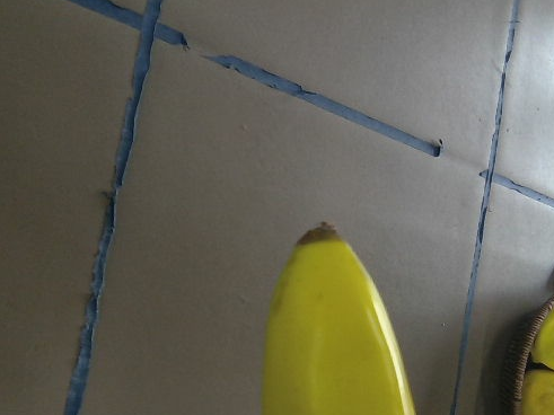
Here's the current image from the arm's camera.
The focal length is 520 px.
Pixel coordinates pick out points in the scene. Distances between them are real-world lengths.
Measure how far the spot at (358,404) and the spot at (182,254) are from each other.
25.6 cm
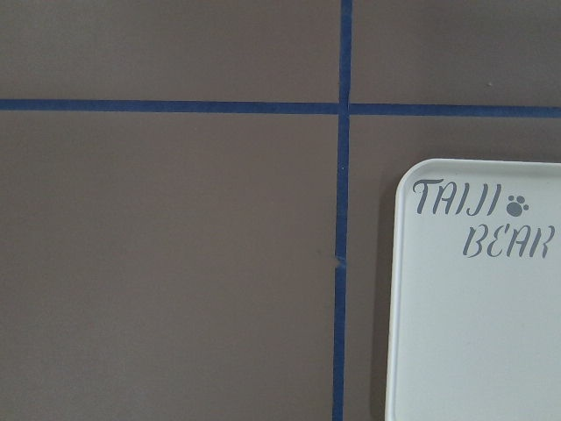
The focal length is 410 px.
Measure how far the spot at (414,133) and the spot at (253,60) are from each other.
15.6 cm
